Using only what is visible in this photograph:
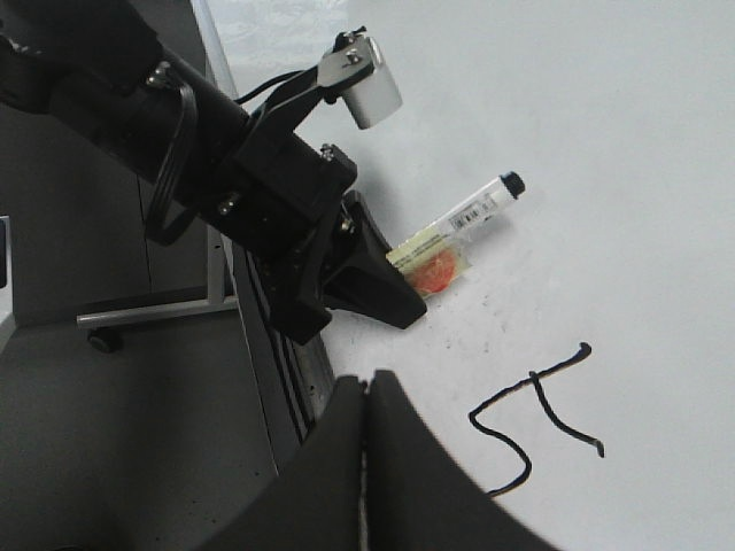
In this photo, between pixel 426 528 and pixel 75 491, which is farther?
pixel 75 491

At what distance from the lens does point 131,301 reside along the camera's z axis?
1297 millimetres

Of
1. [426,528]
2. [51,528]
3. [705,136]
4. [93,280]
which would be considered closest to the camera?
[426,528]

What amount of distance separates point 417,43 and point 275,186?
22.7cm

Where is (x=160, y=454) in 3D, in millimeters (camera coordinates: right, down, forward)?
(-436, 393, 1168)

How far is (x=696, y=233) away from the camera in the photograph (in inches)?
10.61

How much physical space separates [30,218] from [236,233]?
1257mm

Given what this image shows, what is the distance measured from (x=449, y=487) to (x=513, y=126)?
310 mm

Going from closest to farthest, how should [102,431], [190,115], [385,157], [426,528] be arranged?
[426,528] → [190,115] → [385,157] → [102,431]

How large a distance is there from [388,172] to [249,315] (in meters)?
0.148

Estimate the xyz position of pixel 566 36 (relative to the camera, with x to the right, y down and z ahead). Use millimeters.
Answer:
(122, -142, 355)

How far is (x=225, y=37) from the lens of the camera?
588 millimetres

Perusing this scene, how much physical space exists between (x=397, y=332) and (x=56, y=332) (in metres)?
1.239

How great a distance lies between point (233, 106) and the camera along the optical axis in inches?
10.43

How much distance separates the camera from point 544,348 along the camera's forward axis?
0.946ft

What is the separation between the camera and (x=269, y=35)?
552 mm

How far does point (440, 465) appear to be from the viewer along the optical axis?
0.079 metres

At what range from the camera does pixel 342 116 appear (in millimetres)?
446

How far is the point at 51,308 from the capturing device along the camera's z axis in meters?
1.290

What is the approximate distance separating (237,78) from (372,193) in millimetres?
239

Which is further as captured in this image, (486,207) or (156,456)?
(156,456)

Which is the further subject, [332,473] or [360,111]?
[360,111]

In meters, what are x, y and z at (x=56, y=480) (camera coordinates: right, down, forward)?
(-0.640, 0.441, 1.152)
